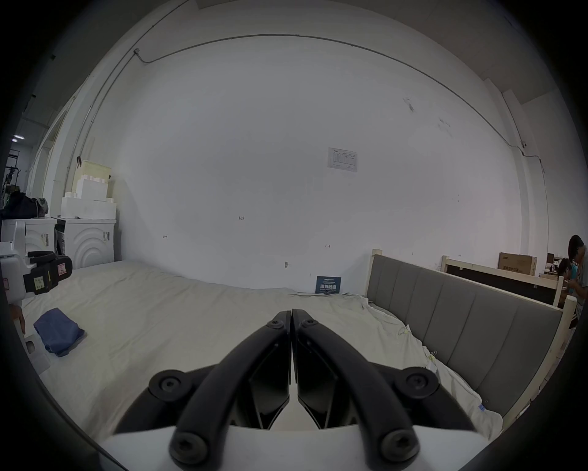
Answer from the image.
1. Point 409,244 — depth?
Roughly 120.6 cm.
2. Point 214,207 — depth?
Roughly 114.6 cm.
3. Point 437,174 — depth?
Roughly 118.3 cm.
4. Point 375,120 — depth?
Roughly 115.2 cm.
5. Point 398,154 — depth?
Roughly 117.1 cm.
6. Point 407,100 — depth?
Roughly 114.2 cm.
